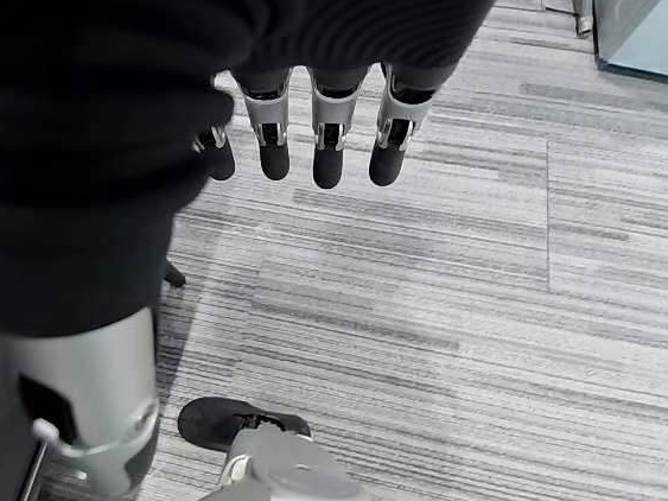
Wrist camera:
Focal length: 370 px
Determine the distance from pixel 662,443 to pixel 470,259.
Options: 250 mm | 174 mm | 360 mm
360 mm
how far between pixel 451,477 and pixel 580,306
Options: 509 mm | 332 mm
332 mm
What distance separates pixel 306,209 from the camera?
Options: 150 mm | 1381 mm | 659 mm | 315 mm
659 mm
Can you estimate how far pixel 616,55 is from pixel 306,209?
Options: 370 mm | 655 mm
655 mm
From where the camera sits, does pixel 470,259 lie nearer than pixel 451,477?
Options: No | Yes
No
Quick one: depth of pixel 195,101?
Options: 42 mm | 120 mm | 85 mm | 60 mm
60 mm
